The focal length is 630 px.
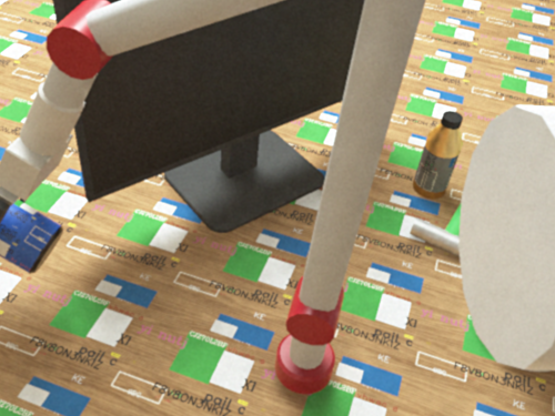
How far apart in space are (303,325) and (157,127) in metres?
0.332

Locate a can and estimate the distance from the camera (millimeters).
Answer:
(12, 234), 703 millimeters

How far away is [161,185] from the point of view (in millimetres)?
984

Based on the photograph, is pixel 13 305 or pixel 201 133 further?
pixel 201 133

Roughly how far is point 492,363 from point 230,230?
395mm

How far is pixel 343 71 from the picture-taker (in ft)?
3.260

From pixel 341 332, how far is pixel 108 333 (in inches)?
11.61

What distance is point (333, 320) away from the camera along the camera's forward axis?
2.168ft

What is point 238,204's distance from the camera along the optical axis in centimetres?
95.4

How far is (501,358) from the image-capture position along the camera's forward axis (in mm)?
250

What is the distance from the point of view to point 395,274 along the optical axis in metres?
0.894

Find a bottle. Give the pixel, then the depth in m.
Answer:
[439,156], 0.956 m

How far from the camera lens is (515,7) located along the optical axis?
1.547 metres

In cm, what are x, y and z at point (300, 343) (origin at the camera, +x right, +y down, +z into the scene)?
(2.5, 15.1, 70.6)

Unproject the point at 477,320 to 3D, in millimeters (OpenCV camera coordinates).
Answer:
(86, 48, 274)

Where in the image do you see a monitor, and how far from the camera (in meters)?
(210, 80), 0.825 meters

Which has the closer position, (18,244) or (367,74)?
(367,74)

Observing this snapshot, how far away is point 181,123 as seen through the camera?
0.841m

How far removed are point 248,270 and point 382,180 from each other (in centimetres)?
29.8

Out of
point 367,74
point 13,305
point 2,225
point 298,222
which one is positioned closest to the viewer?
point 367,74
